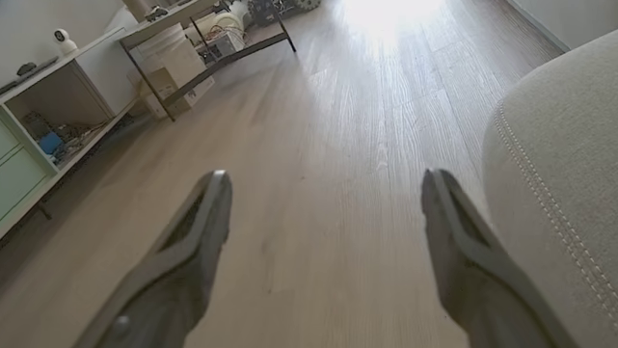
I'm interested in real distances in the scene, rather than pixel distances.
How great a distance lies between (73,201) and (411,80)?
159.8cm

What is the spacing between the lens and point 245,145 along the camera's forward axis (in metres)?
1.741

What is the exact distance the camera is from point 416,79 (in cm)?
148.3

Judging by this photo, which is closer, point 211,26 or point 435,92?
point 435,92

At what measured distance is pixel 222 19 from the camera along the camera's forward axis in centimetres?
328.5

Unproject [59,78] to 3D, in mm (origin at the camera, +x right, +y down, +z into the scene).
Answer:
(-1196, -456, 2279)

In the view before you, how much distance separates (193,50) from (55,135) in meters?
0.843

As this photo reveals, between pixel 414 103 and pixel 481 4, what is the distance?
0.694 meters

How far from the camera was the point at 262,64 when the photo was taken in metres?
2.631

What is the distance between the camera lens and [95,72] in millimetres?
2315

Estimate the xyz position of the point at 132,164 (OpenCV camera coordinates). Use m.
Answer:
(-0.805, -0.047, 2.227)

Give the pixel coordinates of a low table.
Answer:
(179, 11)

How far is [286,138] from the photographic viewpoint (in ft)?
5.254

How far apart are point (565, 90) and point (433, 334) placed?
44.6 centimetres

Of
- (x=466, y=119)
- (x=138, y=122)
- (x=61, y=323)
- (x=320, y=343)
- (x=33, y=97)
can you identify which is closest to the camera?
(x=320, y=343)

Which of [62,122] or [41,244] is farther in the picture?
[62,122]

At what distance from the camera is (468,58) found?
1413 millimetres

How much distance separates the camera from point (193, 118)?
2.397m
